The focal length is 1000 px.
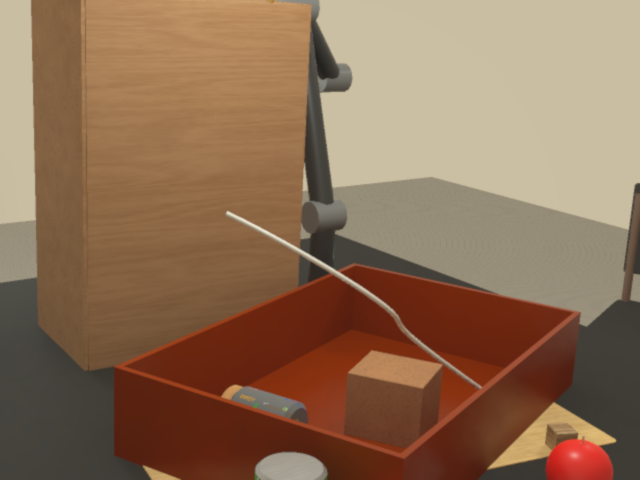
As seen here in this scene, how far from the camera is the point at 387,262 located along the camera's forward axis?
2.187 metres

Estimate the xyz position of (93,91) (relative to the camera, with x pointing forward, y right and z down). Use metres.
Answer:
(1.421, -0.321, -0.210)

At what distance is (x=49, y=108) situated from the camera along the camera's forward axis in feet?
5.057

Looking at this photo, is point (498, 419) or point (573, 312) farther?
point (573, 312)

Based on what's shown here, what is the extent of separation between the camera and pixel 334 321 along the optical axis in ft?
5.549

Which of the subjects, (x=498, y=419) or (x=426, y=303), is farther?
(x=426, y=303)

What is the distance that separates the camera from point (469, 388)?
152.4 cm

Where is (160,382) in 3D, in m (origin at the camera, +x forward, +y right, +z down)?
(1.198, -0.191, 0.170)

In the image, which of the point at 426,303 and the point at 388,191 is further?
the point at 388,191

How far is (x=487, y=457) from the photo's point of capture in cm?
127.1

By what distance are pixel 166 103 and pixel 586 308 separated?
356.0cm

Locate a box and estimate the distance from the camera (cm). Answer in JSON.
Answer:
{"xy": [392, 399], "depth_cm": 130.9}

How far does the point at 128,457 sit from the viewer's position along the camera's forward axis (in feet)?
4.107

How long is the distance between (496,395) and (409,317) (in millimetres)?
439

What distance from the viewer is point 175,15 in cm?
146.0

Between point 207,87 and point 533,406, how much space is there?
2.195 ft

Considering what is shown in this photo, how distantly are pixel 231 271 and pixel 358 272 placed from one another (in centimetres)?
23.3

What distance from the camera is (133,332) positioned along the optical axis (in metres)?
1.549
